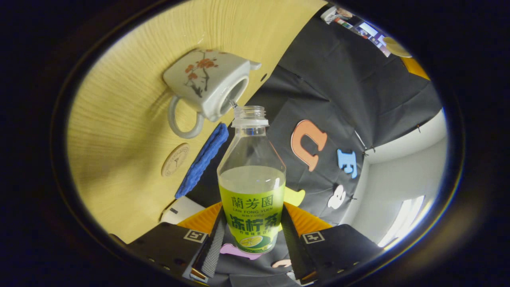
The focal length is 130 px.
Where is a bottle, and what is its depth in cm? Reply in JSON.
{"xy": [252, 166], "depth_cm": 9.9}
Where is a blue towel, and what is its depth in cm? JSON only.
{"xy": [216, 140], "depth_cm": 45.6}
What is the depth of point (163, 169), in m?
0.223
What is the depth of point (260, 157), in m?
0.103
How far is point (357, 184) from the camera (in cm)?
106.4
